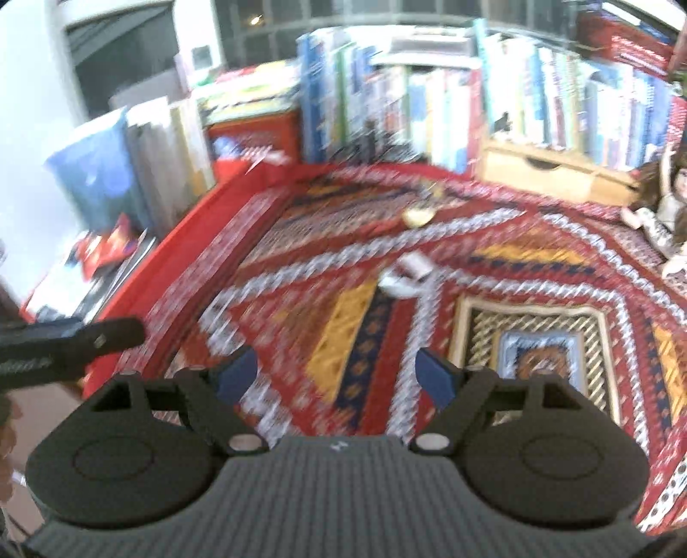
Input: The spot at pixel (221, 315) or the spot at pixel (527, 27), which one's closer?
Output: The spot at pixel (221, 315).
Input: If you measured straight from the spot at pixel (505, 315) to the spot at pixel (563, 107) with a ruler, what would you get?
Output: 473 millimeters.
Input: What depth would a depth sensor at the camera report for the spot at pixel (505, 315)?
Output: 351 millimeters.
